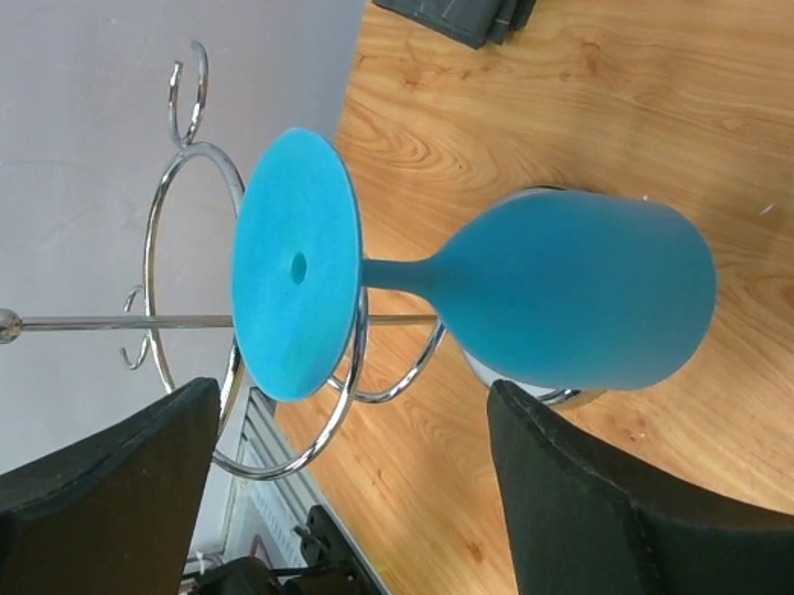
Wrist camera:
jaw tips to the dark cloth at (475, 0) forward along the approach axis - 34.1 cm
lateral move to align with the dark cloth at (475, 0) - 7.3 cm right
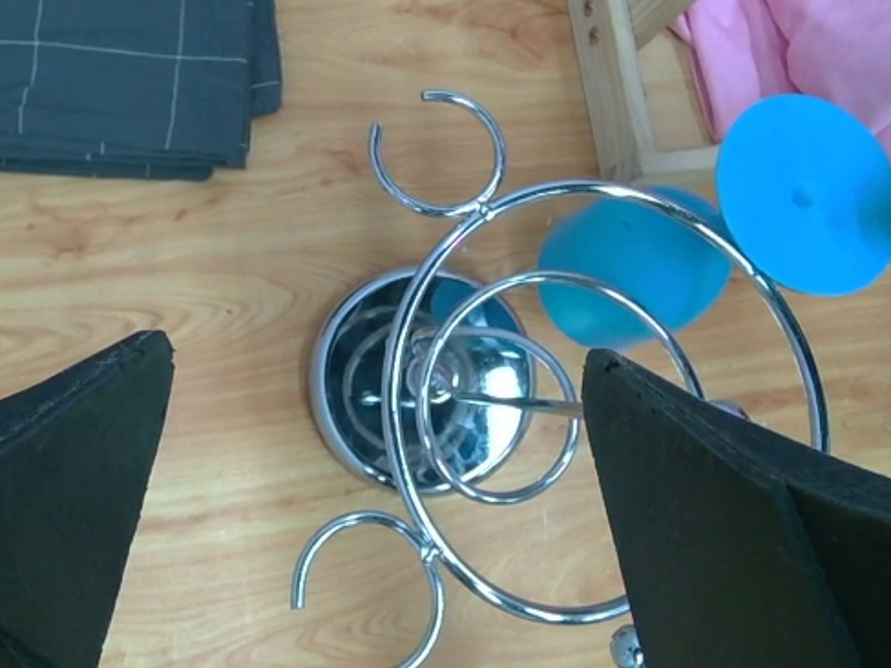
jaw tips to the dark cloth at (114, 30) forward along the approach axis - 31.4 cm
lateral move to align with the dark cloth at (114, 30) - 17.0 cm left
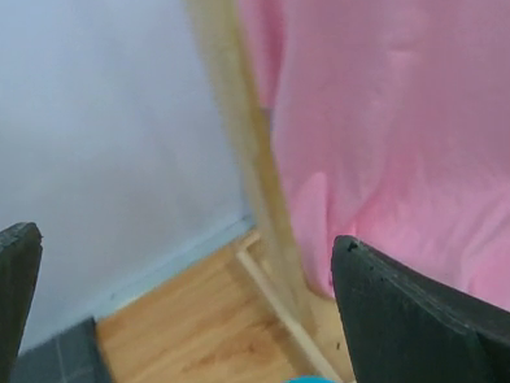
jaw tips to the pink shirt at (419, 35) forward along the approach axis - 30.4 cm
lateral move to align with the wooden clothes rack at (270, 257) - 8.4 cm right
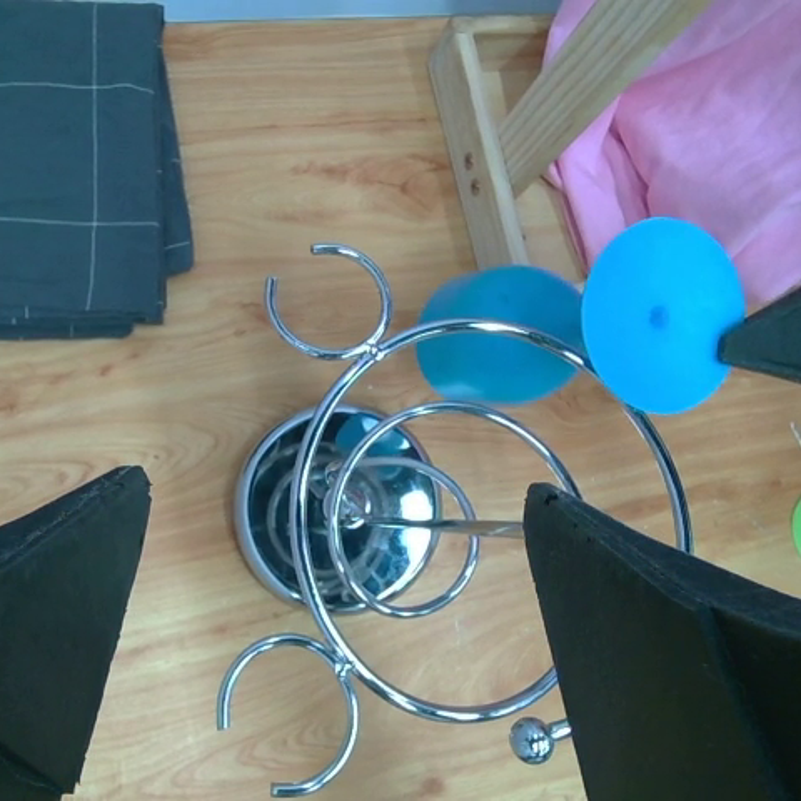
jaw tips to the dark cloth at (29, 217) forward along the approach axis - 28.7 cm
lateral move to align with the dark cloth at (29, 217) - 20.9 cm left
